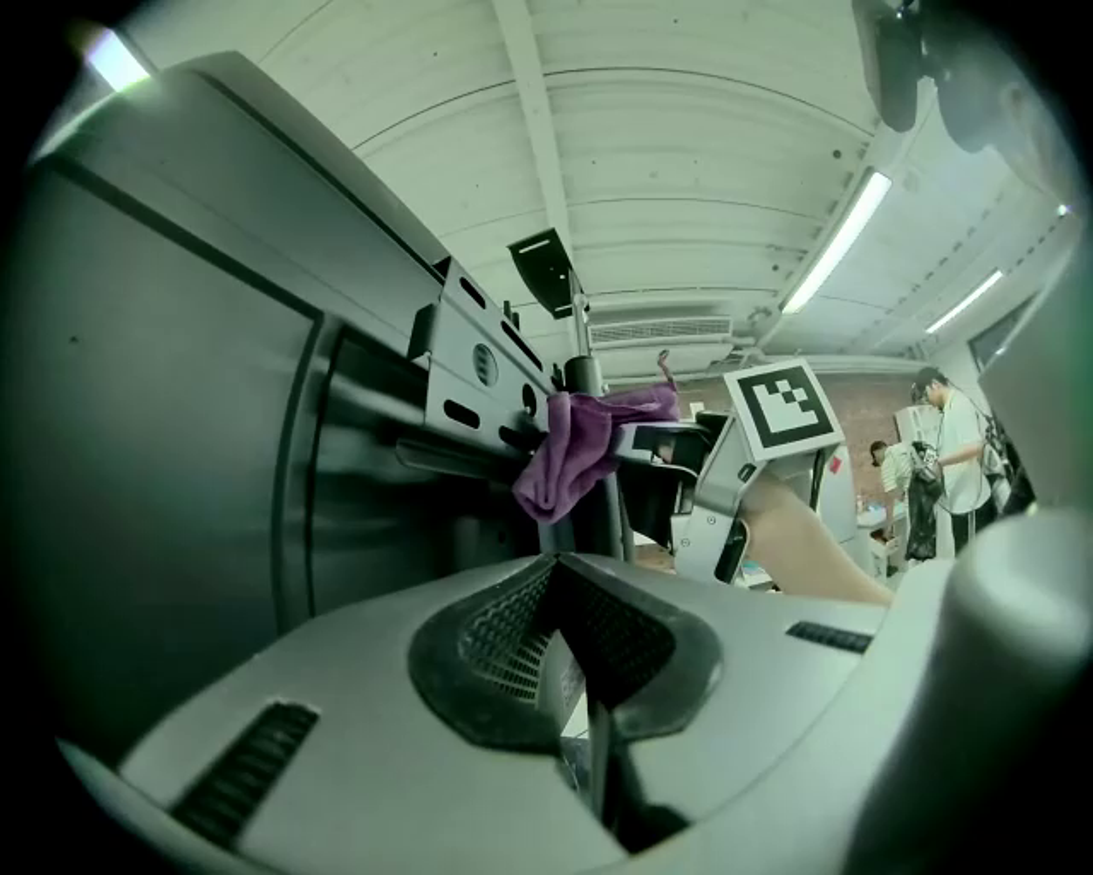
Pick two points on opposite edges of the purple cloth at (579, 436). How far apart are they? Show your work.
True size ≈ 13.1 cm
Edge pixels: (514, 492), (635, 389)
Apparent size = sqrt((635 - 514)^2 + (492 - 389)^2) = 159 px
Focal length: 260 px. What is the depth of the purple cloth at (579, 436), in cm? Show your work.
Distance = focal length * true size / apparent size = 260 * 13.1 / 159 = 21.4 cm
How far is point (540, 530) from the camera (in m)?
0.291
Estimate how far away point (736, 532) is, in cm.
14.4
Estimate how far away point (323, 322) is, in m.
0.134
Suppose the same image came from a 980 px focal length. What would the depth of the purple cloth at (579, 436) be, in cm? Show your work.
Distance = focal length * true size / apparent size = 980 * 13.1 / 159 = 80.7 cm
